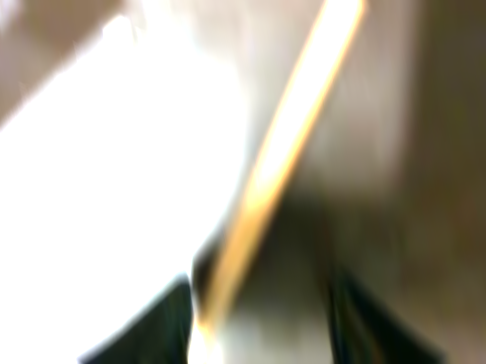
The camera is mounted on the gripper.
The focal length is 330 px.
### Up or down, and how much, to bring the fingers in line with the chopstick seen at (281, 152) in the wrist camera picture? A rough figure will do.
In the eye-in-hand camera, the up/down gap between the gripper's aim and the chopstick seen at (281, 152) is 0.04 m up.

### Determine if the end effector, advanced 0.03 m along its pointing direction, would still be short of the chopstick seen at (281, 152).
no

